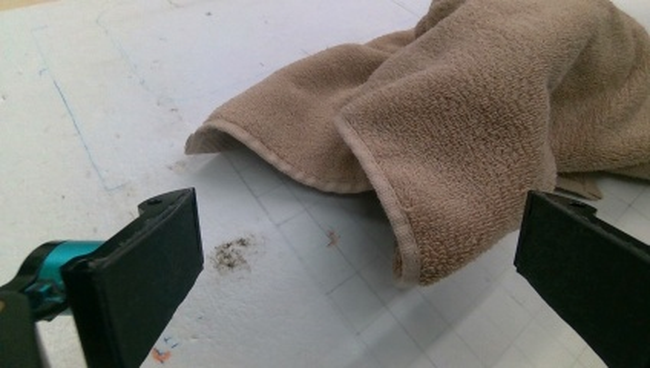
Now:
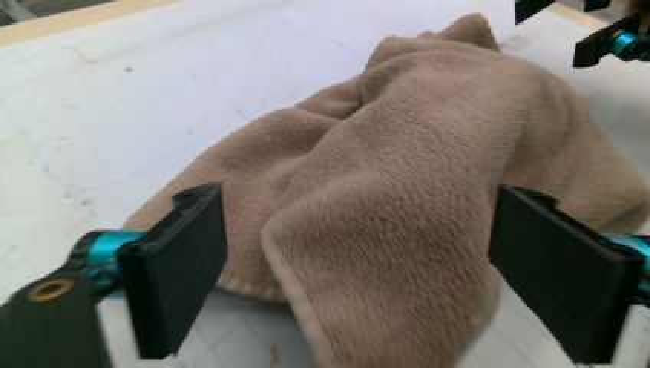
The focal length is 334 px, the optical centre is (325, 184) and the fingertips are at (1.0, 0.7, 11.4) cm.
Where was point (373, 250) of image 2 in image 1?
[436, 126]
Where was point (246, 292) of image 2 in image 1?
[310, 182]
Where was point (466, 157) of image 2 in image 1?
[531, 48]
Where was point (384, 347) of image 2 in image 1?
[442, 199]
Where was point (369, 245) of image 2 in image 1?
[433, 121]
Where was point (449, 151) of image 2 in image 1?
[515, 44]
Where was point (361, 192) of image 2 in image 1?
[428, 77]
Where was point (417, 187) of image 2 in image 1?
[482, 72]
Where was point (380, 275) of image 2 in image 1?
[442, 147]
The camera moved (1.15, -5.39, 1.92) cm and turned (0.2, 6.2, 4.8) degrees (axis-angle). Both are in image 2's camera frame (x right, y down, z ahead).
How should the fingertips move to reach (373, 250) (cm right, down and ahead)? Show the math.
In image 1: (436, 126)
Lens distortion: small
With the camera's turn undone = (436, 126) rotated by (-0.2, -6.2, -4.8) degrees = (392, 121)
Shift in y = 121 − 250 = -129 px
Pixels from centre = 121 − 184 = -63 px
Depth = (focal length × move down − pixels from centre × move ahead) / shift = (334 × (-5.39) − (-63) × 1.92) / (-129) = (-1800.26 − (-120.96)) / (-129) = -1679.3 / (-129) = 13.0 cm
Right of the camera = (x − centre x) × depth / focal length = (373 − 325) × 13.0 / 334 = 1.9 cm
Down from the camera = (y − centre y) × depth / focal length = (250 − 184) × 13.0 / 334 = 2.6 cm
From the fingertips = (right, down, depth) − fingertips = (1.9, 2.6, 13.0) − (1.0, 0.7, 11.4) = (0.9, 1.9, 1.6) cm
Would closing now pinch that exact spot? no
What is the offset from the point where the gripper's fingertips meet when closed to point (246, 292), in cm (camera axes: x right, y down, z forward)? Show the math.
In image 1: (310, 182)
Lens distortion: small
With the camera's turn undone = (310, 182) rotated by (-0.2, -6.2, -4.8) degrees = (273, 186)
Shift in y = 186 − 292 = -106 px
Pixels from centre = 186 − 184 = 2 px
Depth = (focal length × move down − pixels from centre × move ahead) / shift = (334 × (-5.39) − 2 × 1.92) / (-106) = (-1800.26 − 3.84) / (-106) = -1804.1 / (-106) = 17.0 cm
Right of the camera = (x − centre x) × depth / focal length = (246 − 325) × 17.0 / 334 = -4.0 cm
Down from the camera = (y − centre y) × depth / focal length = (292 − 184) × 17.0 / 334 = 5.5 cm
From the fingertips = (right, down, depth) − fingertips = (-4.0, 5.5, 17.0) − (1.0, 0.7, 11.4) = (-5.0, 4.8, 5.6) cm
Would closing now pinch that exact spot? no
